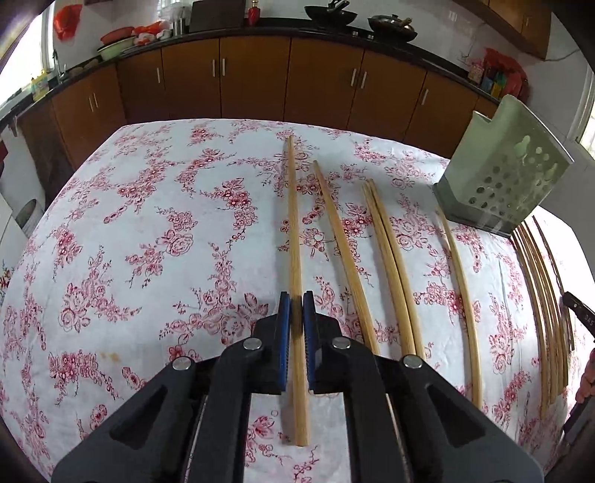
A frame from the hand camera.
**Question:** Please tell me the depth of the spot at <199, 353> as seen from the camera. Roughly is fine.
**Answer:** 105 mm

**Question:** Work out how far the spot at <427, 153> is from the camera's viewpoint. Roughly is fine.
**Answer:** 274 mm

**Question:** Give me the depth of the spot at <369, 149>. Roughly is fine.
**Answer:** 248 mm

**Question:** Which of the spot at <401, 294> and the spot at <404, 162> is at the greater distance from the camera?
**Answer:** the spot at <404, 162>

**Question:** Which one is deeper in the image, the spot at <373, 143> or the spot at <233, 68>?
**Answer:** the spot at <233, 68>

